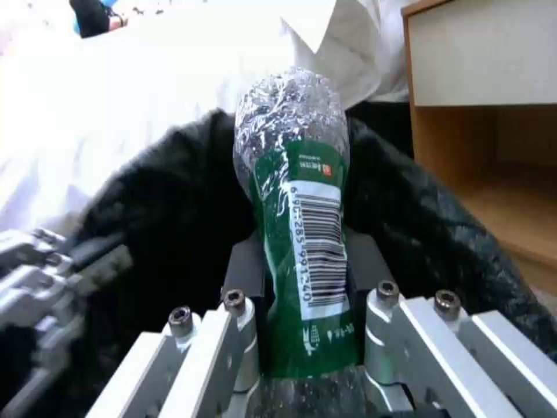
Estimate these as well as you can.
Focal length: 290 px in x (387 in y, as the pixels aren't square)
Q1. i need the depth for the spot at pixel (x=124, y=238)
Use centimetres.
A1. 17.8

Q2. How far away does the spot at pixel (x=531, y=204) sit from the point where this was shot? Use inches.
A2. 24.6

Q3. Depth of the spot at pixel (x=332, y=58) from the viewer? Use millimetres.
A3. 576

